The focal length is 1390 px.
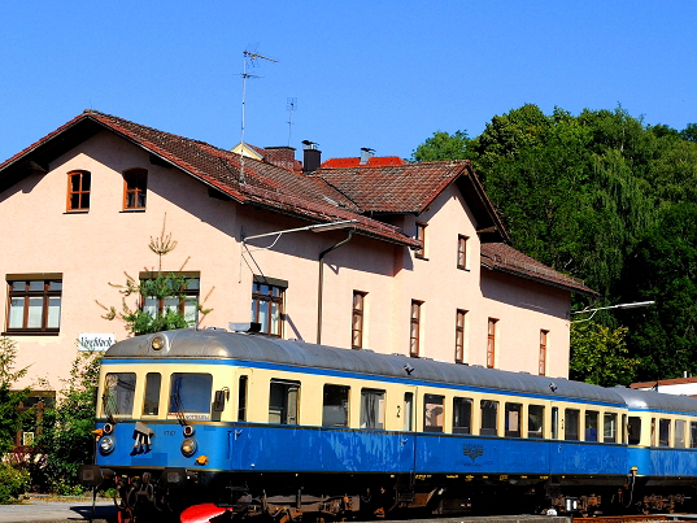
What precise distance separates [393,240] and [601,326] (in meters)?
23.6

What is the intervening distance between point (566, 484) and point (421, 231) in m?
10.8

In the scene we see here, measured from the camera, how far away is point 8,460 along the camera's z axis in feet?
95.8

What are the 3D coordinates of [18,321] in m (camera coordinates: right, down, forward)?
(-7.74, 1.40, 33.15)

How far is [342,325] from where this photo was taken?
34220 mm

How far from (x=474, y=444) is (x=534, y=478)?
100 inches

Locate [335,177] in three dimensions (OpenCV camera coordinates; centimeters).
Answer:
(-37, -243, 4019)

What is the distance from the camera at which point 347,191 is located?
38.9 metres

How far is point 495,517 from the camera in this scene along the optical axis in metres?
24.5

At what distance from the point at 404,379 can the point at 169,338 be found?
4751 millimetres

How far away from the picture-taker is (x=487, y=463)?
25.7 metres

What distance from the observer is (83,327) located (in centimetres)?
3198

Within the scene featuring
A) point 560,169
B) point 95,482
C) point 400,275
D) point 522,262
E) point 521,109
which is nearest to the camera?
point 95,482

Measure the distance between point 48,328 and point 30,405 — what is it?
1.80 m

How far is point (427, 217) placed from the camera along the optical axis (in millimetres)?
37305

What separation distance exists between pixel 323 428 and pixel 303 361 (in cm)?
113

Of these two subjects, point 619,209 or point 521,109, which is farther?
point 521,109

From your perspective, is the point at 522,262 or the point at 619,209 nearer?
the point at 522,262

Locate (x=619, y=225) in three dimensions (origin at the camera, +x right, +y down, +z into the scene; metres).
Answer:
(12.73, -1.70, 64.92)

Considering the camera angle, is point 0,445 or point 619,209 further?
point 619,209

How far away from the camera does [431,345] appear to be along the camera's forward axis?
37969 millimetres

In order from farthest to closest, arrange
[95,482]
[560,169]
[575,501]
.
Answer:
[560,169] → [575,501] → [95,482]

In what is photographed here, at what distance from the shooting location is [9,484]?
2571 centimetres
